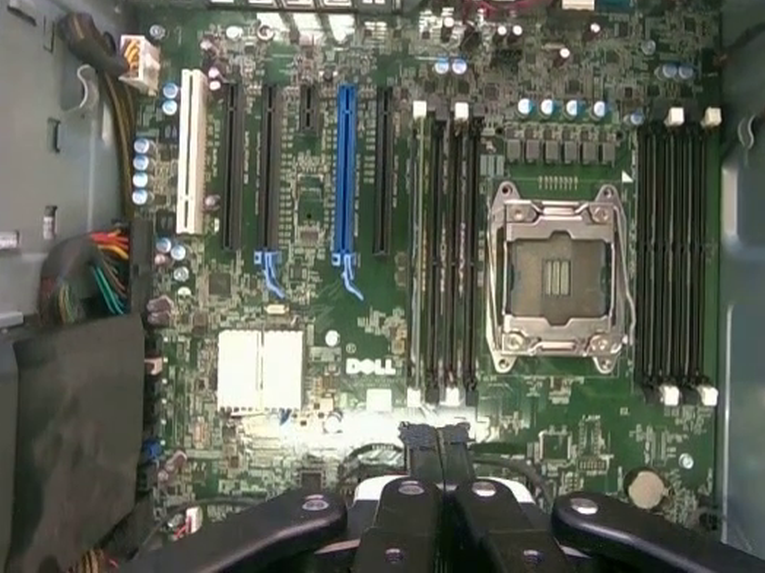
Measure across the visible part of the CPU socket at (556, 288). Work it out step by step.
True size ≈ 8.5 cm
Endpoints: (556, 201), (556, 356)
Size in pixels = 356 - 201 = 155 px
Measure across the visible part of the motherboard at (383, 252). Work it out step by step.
True size ≈ 30.8 cm
Endpoints: (157, 251), (715, 254)
Size in pixels = √((715 - 157)² + (254 - 251)²) = 558 px
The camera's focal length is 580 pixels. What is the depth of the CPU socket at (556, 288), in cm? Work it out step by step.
Distance from the camera = focal length × true size / size in pixels = 580 × 8.5 / 155 = 31.8 cm
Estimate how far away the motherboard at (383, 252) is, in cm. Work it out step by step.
Distance from the camera = focal length × true size / size in pixels = 580 × 30.8 / 558 = 32.0 cm
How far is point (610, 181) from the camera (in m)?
0.321
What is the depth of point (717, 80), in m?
0.324
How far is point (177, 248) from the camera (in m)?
0.309
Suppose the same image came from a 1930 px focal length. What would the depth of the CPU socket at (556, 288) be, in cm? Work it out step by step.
Distance from the camera = focal length × true size / size in pixels = 1930 × 8.5 / 155 = 105.8 cm
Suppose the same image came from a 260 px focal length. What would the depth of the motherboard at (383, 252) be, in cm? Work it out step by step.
Distance from the camera = focal length × true size / size in pixels = 260 × 30.8 / 558 = 14.4 cm
